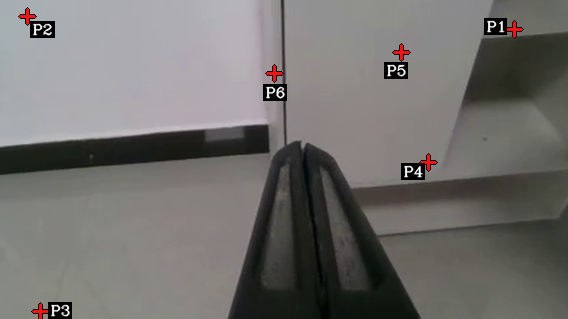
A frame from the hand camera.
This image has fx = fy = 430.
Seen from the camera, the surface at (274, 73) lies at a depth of 47.1 cm.
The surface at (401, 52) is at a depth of 47.6 cm.
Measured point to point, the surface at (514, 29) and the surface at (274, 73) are 29.9 cm apart.
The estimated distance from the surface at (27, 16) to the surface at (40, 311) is 42.7 cm.
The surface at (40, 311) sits 57.7 cm from the camera.
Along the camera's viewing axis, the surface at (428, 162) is 58.6 cm out.
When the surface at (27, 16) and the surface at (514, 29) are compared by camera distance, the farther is the surface at (27, 16).
